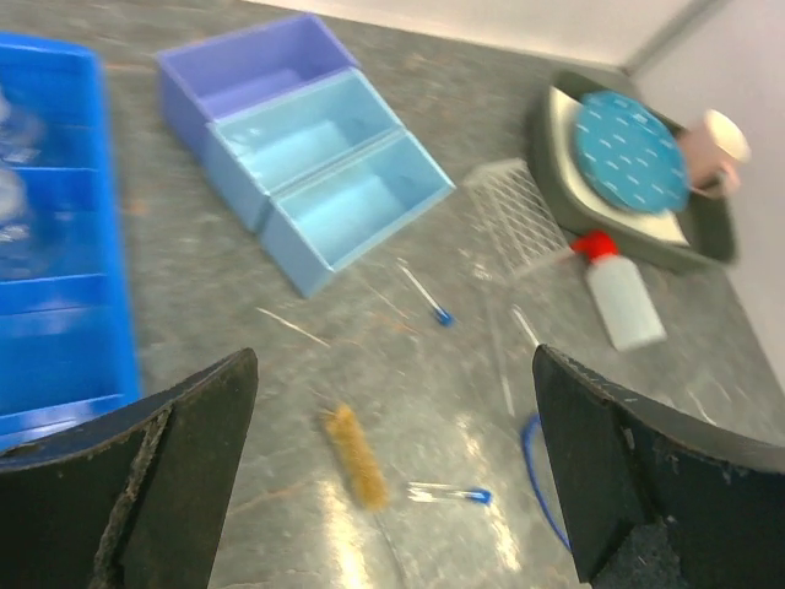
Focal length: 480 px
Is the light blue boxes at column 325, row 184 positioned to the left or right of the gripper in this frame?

Left.

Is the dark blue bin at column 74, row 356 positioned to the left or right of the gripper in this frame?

Left.

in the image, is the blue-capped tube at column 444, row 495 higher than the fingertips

No.

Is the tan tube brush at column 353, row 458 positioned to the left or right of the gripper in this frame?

Left.

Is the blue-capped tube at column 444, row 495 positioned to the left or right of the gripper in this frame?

Right.

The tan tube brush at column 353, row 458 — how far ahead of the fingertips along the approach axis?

6.8 centimetres.

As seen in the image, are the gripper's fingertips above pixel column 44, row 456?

Yes.

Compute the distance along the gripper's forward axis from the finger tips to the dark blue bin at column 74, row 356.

10.6 centimetres.

